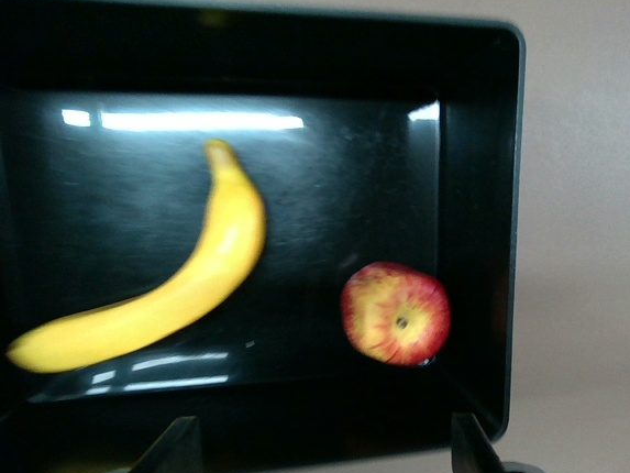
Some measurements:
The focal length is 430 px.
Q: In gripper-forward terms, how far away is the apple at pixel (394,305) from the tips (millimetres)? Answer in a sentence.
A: Depth-wise, along the approach, the apple at pixel (394,305) lies in front of the fingers by 117 millimetres.
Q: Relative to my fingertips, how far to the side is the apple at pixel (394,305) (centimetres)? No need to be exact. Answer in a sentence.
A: To be in line with the apple at pixel (394,305), the fingertips should slide 4 centimetres to the right.
